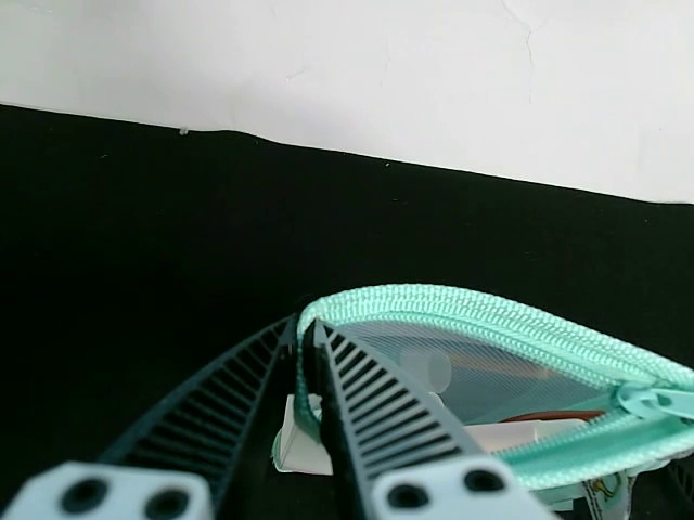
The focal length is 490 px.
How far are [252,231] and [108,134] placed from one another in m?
0.081

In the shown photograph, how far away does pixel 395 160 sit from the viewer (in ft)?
0.860

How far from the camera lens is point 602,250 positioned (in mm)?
277

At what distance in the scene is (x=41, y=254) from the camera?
230 mm

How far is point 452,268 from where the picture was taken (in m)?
0.263

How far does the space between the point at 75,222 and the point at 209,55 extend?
0.348 feet

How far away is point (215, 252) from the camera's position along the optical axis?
24.2 cm

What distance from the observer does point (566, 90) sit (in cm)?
28.5

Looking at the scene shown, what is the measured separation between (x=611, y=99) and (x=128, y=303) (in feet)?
0.949

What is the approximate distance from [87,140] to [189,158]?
0.047 m

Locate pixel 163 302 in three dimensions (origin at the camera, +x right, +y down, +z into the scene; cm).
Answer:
(-9.0, 2.1, 23.9)

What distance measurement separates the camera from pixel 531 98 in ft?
0.923

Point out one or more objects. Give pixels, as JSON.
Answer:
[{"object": "zip slider", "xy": [651, 401]}]

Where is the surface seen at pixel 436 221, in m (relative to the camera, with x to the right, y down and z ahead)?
(0.048, -0.020, 0.262)

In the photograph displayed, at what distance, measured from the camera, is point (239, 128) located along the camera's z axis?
25.1cm

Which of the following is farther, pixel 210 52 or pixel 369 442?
pixel 210 52

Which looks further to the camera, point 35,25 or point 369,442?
point 35,25
